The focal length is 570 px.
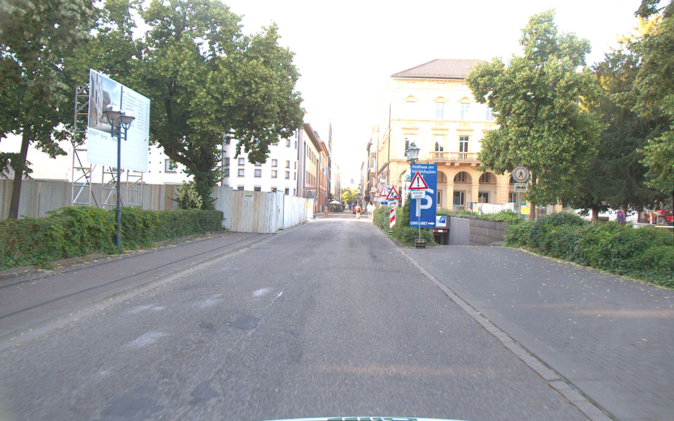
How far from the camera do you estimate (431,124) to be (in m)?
73.5

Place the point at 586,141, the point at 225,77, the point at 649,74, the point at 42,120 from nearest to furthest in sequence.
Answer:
the point at 649,74 → the point at 225,77 → the point at 42,120 → the point at 586,141

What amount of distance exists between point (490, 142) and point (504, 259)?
67.4 ft

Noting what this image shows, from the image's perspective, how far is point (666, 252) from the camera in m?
12.2

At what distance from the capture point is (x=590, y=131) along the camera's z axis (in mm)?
34699

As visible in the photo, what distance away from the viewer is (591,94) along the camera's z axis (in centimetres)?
3324

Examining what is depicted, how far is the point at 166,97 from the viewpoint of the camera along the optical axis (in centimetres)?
2350

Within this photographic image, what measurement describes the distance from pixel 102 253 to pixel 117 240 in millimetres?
1047

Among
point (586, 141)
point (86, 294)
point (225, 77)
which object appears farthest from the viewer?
point (586, 141)

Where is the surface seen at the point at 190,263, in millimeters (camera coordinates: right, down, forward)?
(-3749, 1326, 13957)

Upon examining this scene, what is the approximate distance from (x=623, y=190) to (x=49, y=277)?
36.4m

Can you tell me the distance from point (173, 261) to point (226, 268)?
131 cm

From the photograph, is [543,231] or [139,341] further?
[543,231]

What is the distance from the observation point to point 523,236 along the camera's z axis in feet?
71.6

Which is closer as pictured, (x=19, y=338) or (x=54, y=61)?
(x=19, y=338)

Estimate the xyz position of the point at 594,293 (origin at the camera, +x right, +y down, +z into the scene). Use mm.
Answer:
(4672, 1533, 10491)

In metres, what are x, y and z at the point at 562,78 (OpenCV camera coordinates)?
(12.83, -7.14, 33.00)

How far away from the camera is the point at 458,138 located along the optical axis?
73.5 m

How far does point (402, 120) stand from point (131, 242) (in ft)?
196

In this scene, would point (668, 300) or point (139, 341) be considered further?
point (668, 300)

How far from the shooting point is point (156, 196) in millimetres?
28404

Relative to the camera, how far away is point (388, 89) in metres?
79.7

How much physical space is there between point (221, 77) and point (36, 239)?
1309 cm
